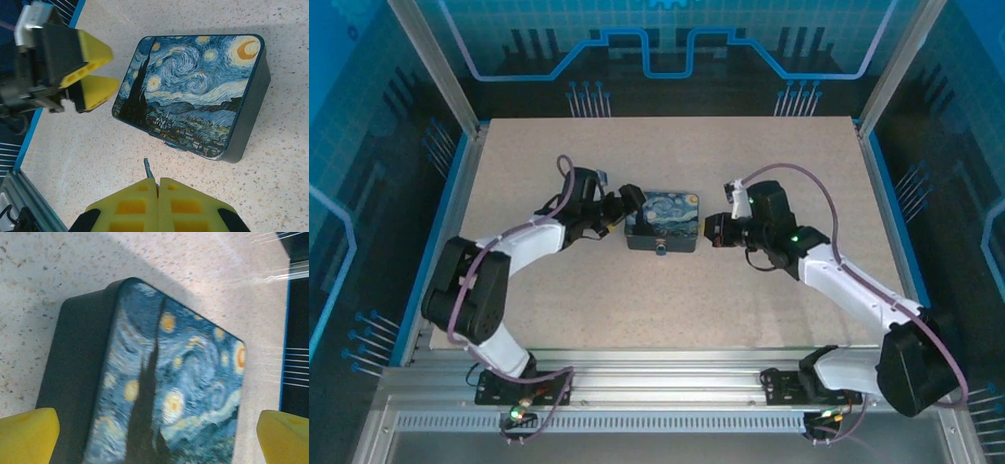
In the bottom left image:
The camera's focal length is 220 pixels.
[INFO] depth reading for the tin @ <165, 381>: 13.6 cm
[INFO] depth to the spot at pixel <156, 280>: 23.3 cm
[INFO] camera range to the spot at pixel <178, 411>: 14.7 cm
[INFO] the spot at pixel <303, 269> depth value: 66.0 cm
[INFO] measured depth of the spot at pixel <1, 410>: 13.7 cm
